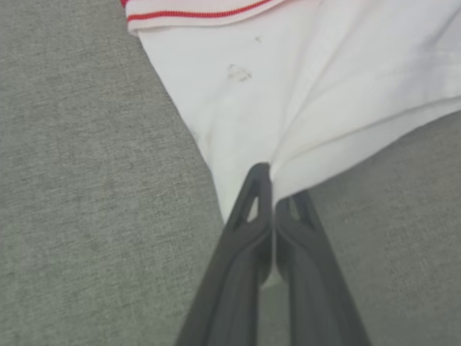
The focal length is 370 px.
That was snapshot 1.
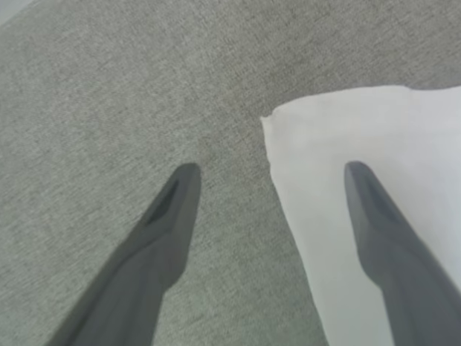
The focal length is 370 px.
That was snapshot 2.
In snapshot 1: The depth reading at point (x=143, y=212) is 15.2 cm.
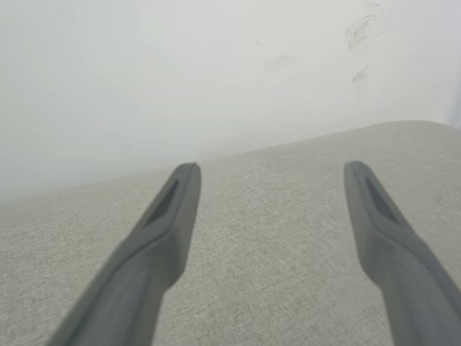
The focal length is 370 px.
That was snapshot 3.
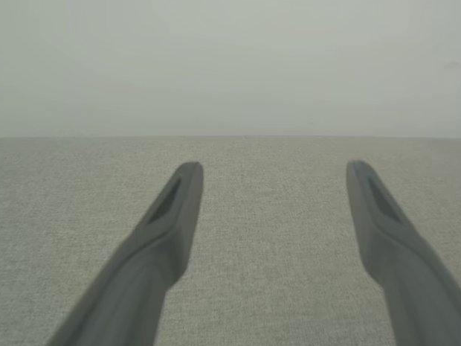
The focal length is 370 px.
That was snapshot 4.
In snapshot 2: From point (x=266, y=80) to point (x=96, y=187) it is 8.2 cm.
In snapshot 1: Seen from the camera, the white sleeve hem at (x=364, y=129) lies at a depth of 12.7 cm.
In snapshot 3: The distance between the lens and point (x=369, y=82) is 77.1 cm.
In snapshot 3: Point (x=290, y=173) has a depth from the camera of 39.4 cm.
